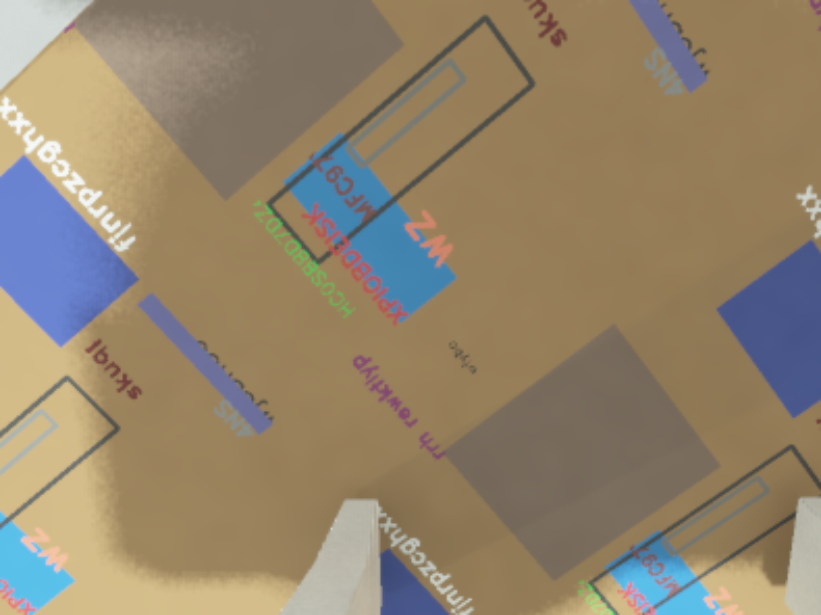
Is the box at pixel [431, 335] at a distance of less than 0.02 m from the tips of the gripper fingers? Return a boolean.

False

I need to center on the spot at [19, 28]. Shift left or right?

Left

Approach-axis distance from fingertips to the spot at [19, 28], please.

Roughly 4.4 cm

